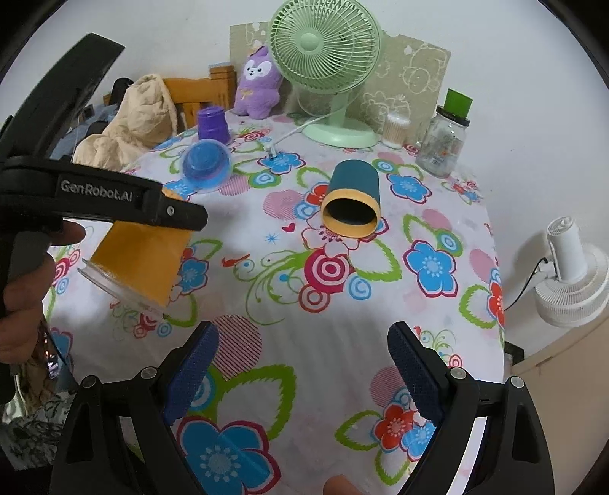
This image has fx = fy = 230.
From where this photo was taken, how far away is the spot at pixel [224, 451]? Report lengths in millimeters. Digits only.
128
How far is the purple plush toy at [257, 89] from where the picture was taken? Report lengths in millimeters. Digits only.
464
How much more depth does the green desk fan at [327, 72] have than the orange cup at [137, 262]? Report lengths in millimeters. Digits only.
190
